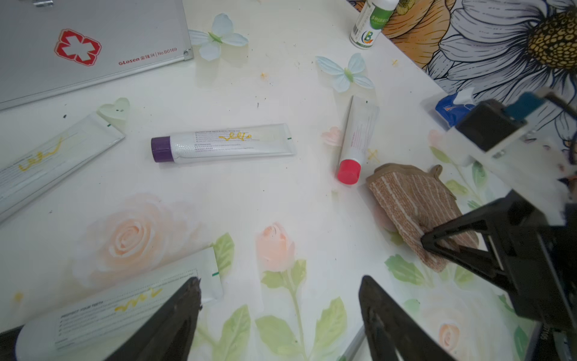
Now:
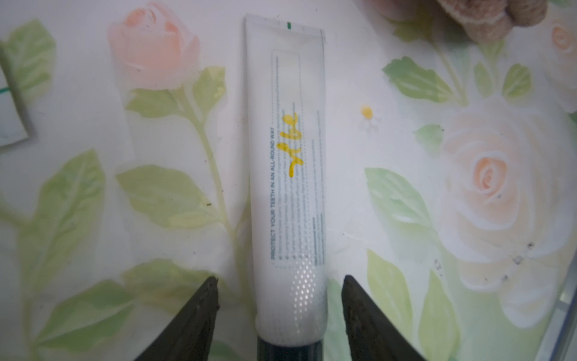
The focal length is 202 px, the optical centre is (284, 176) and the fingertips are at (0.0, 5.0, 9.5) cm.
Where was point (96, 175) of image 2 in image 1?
[246, 319]
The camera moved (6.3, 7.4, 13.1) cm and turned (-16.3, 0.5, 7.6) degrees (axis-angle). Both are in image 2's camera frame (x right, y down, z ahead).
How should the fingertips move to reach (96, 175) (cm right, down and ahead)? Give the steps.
Match in image 1: (246, 319)
Lens distortion: small
Corrected for the turn = (246, 319) rotated by (16.3, -0.5, -7.6) degrees = (263, 249)
Parallax in x = 263 - 96 = 167 px
Pixels from centre = 263 - 284 = -21 px
Depth = (focal length * move right - pixels from centre * move ahead) / parallax = (202 * 6.3 - (-21) * 13.1) / 167 = (1272.6 - (-275.1)) / 167 = 1547.7 / 167 = 9.3 cm
Right of the camera = (x - centre x) * depth / focal length = (96 - 284) * 9.3 / 202 = -8.7 cm
Down from the camera = (y - centre y) * depth / focal length = (175 - 176) * 9.3 / 202 = 0.0 cm
From the fingertips = (right, down, depth) - fingertips = (-8.7, 0.0, 9.3) - (0.0, 5.0, 9.5) = (-8.7, -5.0, -0.2) cm
Between the fingers? no
